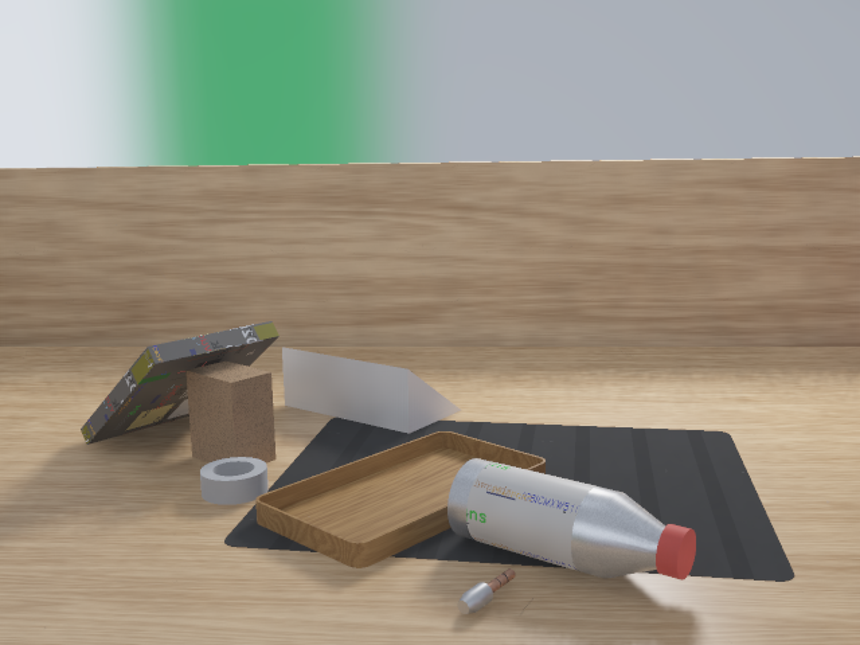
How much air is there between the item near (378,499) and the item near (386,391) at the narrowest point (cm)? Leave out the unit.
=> 5
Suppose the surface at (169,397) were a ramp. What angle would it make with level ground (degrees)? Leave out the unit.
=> 37
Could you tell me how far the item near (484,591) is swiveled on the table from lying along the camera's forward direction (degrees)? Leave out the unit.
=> 38
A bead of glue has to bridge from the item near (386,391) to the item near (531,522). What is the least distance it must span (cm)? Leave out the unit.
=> 20
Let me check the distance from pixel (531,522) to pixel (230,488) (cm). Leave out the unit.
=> 24
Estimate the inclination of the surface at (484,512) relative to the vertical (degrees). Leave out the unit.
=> 11
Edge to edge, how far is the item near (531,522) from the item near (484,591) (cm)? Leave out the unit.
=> 2
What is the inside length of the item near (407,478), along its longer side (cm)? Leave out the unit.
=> 20
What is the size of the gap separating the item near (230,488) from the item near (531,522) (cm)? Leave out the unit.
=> 17
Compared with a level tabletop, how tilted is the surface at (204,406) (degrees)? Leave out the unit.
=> 90
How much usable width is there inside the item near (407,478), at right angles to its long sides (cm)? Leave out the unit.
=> 11
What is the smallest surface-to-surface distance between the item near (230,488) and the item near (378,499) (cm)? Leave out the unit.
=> 3
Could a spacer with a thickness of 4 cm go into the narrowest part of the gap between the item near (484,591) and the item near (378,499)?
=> yep
